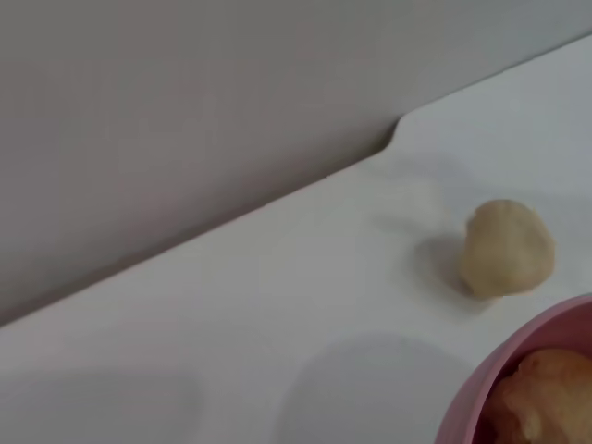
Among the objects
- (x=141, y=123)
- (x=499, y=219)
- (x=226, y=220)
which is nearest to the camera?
(x=141, y=123)

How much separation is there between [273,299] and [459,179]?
0.193m

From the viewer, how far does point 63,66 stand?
0.794ft

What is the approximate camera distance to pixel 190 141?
0.330 m

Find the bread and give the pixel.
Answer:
[546,402]

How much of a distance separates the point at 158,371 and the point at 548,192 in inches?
13.12

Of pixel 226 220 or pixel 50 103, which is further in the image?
pixel 226 220

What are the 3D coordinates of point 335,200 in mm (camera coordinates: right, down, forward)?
(33, -17, 406)

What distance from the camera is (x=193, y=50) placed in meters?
0.282

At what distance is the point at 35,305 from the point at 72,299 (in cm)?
4.1

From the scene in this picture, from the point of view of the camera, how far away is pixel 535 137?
49.9 cm

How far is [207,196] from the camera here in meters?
0.381

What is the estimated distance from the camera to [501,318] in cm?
36.8

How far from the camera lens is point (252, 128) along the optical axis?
14.17 inches

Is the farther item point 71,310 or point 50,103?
point 71,310

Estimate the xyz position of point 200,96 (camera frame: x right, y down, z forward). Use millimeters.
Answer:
(-49, -70, 309)

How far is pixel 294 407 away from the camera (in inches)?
11.94

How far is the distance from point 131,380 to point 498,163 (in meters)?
0.333

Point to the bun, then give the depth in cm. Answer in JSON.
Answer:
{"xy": [508, 248], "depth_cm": 34.2}
